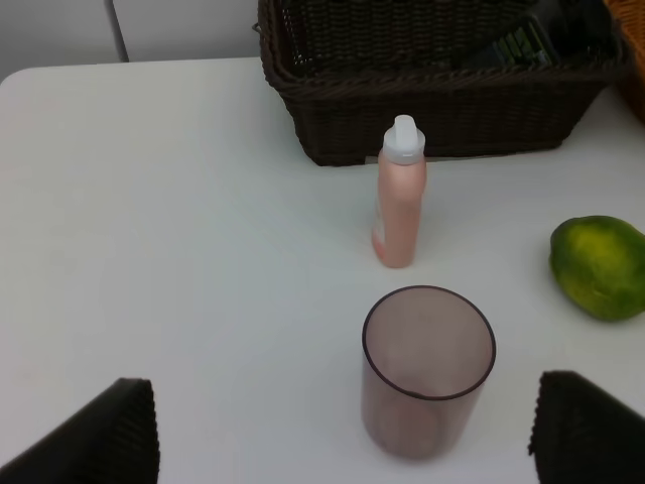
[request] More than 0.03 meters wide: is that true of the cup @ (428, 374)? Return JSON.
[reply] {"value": true}
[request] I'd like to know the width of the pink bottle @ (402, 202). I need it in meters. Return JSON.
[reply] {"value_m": 0.03}
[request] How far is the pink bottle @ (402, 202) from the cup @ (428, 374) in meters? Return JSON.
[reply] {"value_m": 0.12}
